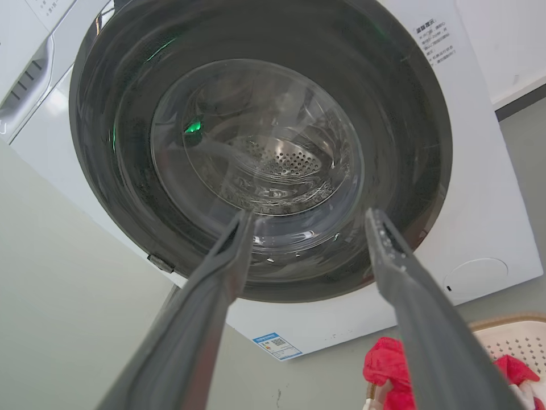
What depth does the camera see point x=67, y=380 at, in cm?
approx. 105.7 cm

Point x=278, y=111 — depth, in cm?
approx. 40.3 cm

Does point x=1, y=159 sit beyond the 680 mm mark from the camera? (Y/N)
Y

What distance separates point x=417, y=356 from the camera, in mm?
approx. 65 mm

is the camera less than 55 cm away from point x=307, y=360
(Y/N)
N

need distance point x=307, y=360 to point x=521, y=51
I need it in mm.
approx. 1093 mm

